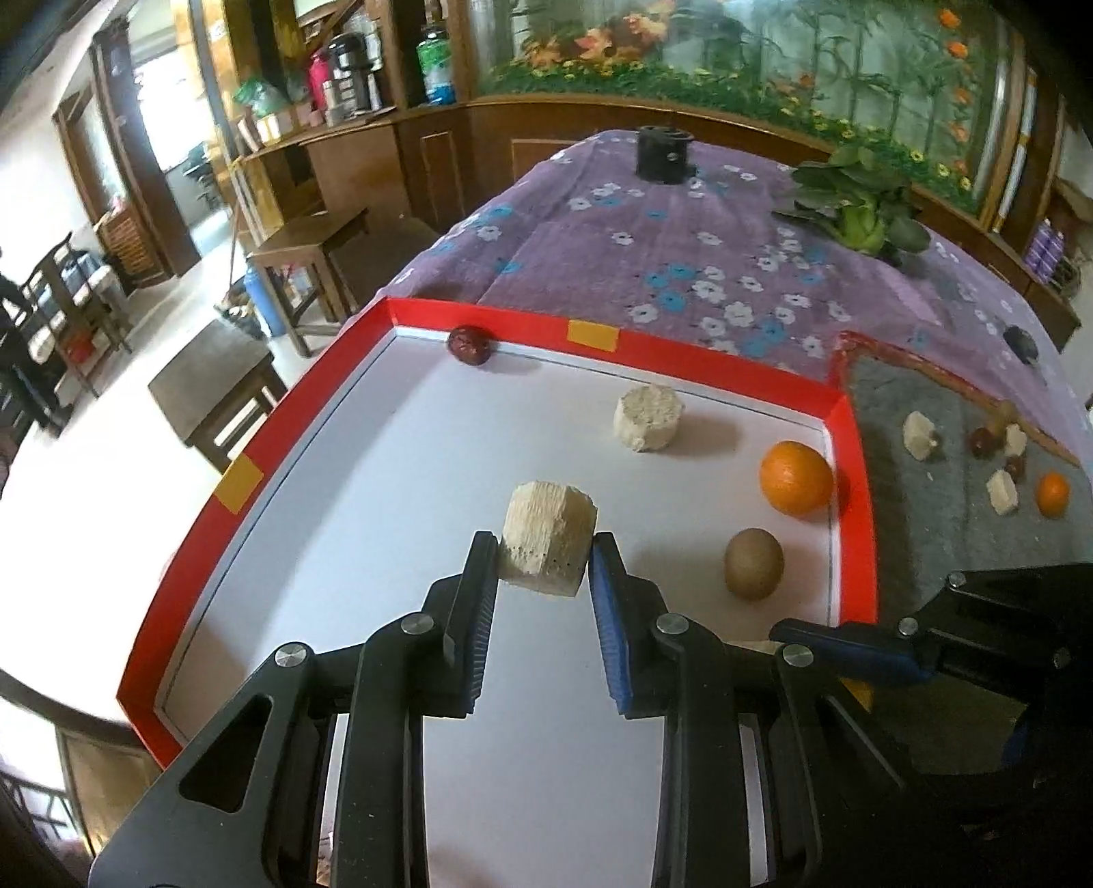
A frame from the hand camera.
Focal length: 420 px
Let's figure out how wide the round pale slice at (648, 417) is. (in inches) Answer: approximately 1.1in
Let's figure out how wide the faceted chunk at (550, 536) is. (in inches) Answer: approximately 1.0in
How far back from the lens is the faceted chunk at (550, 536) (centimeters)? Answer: approximately 10.9cm
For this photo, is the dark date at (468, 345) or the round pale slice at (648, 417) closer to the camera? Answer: the round pale slice
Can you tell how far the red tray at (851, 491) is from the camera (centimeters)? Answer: approximately 14.4cm
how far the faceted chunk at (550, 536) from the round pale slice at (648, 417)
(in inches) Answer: approximately 3.3in
